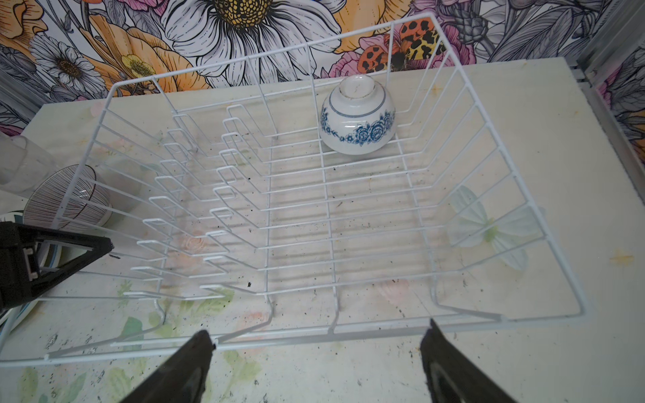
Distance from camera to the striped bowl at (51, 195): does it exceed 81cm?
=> No
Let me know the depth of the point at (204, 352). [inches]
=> 3.3in
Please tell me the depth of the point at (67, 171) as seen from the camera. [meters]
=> 0.360m
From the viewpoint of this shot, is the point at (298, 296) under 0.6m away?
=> Yes
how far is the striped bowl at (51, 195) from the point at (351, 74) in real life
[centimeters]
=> 54.9cm
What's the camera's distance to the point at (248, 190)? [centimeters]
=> 35.7cm
